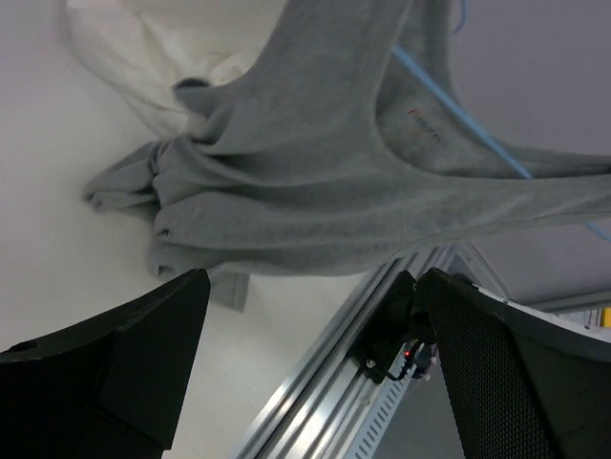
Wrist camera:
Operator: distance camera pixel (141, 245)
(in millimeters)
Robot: 439mm.
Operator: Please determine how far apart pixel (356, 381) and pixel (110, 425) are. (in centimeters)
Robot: 49.9cm.
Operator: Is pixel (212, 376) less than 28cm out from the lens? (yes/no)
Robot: No.
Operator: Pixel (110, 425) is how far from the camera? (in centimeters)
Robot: 8.2cm.
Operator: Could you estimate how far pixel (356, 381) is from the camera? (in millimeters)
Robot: 536mm.
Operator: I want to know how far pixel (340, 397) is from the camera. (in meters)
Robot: 0.512m.
